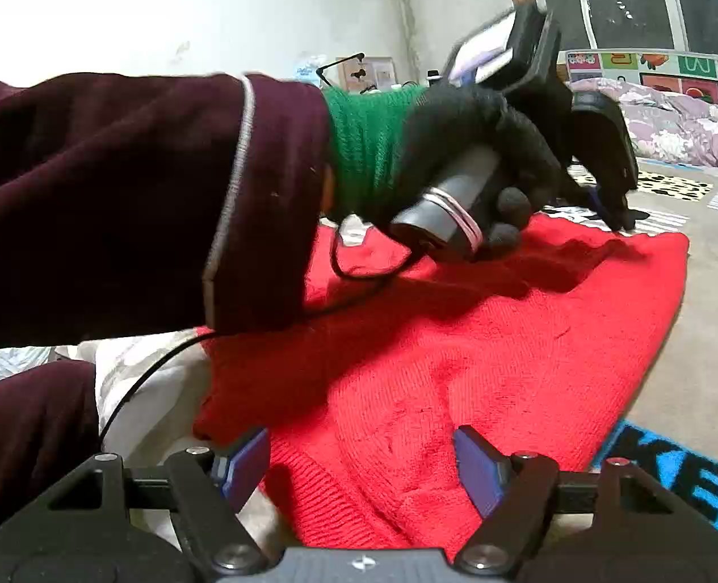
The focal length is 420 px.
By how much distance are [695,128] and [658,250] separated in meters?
1.214

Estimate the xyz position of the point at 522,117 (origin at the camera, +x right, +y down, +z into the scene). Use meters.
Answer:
(0.085, -0.093, 0.197)

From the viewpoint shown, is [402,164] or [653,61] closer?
[402,164]

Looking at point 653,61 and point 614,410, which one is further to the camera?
point 653,61

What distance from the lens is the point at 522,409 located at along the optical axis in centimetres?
16.1

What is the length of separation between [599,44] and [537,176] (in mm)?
1799

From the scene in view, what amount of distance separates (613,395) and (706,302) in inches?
6.81

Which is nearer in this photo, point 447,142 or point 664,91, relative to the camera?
point 447,142

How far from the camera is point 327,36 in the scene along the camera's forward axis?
1.863 metres

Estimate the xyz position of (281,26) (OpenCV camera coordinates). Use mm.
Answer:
(-364, -1283, 1717)

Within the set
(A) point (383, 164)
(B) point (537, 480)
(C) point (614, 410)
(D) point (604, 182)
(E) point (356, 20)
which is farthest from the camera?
(E) point (356, 20)

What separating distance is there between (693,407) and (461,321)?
0.440ft

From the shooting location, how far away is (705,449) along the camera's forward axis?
0.420 feet

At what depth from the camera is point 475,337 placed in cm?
21.0

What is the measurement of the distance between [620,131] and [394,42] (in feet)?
7.607

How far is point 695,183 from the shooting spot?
671 mm

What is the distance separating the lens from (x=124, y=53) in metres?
1.345

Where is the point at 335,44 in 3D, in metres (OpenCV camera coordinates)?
(-0.118, -1.271, 1.900)

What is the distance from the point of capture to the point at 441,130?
190mm

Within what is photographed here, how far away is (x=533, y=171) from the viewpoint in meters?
0.208

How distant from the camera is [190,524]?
60 mm

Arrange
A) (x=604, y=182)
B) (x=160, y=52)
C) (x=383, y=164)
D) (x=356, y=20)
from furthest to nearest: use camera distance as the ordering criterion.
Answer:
(x=356, y=20) → (x=160, y=52) → (x=604, y=182) → (x=383, y=164)

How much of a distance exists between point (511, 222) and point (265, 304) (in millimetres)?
133
